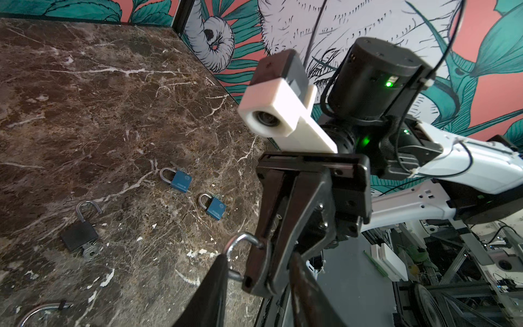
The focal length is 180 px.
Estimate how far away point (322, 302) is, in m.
0.062
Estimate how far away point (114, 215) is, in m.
0.297
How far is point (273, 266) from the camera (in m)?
0.123
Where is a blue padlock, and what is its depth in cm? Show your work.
Pixel: (180, 182)
Edge pixels: (160, 172), (189, 184)
Span in pixels = √((189 − 160)² + (184 − 172)²) = 31 px
Real span ≈ 6.4 cm
Distance = focal length × real span ÷ span in pixels = 180 × 6.4 ÷ 31 = 37.2 cm
